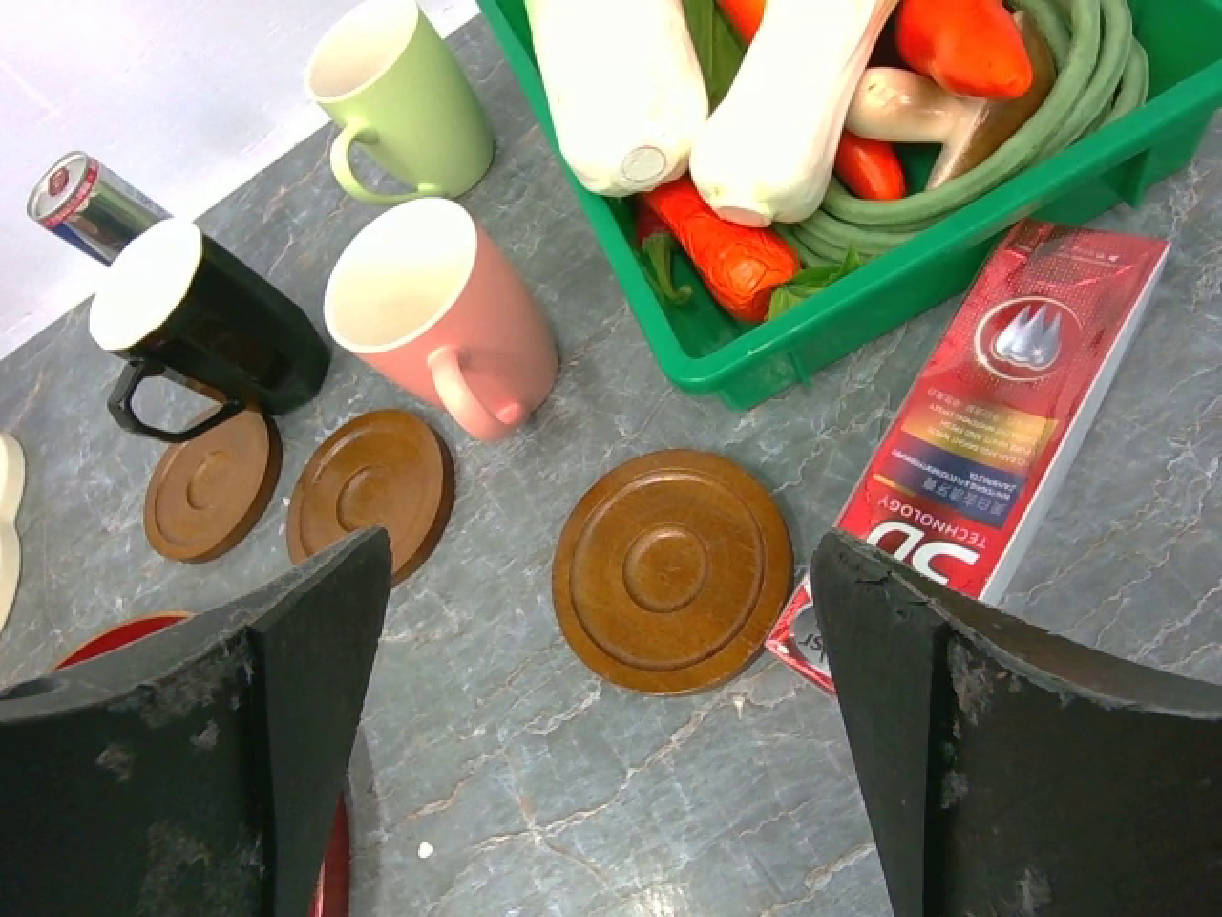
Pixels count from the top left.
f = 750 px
Would the test x > width / 2 evaluate to true for the wooden coaster near (214, 482)?
a) no b) yes
a
Which thirds line could the wooden coaster near (214, 482) reach without crossing the centre of the frame: left or right?
a) right b) left
b
